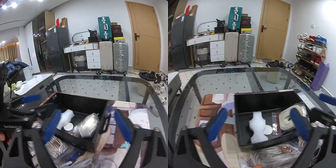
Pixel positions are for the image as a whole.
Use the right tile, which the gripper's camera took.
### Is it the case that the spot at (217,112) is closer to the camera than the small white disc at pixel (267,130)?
no

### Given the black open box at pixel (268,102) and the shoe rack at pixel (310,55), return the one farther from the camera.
the shoe rack

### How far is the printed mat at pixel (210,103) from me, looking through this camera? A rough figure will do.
24 centimetres

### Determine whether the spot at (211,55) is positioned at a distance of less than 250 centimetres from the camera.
yes

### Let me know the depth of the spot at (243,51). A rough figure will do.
167 centimetres

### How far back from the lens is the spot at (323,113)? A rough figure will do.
7 centimetres

